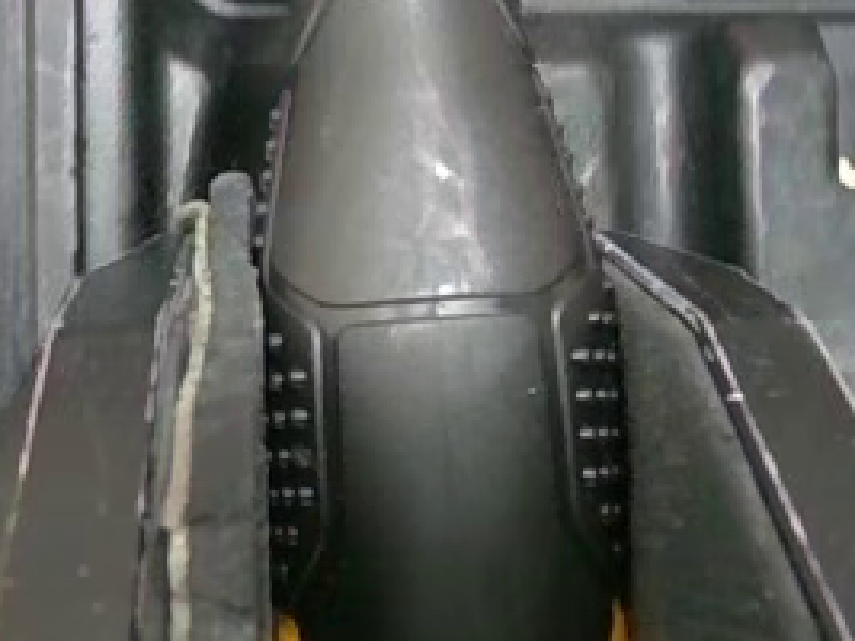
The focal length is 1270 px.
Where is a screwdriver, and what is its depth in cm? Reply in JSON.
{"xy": [427, 411], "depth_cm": 7.7}
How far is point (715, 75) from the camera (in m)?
0.114
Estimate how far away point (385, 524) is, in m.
0.077
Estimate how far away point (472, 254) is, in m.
0.079
